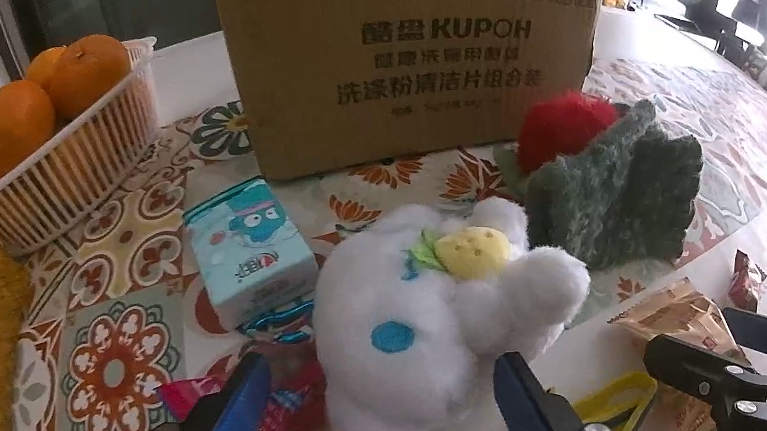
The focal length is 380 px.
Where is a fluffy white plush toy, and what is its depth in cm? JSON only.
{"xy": [422, 297], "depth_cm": 11.3}
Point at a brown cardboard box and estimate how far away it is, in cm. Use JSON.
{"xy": [373, 41], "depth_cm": 17.4}
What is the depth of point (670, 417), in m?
0.134
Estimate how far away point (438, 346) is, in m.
0.108
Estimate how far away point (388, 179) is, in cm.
23.7
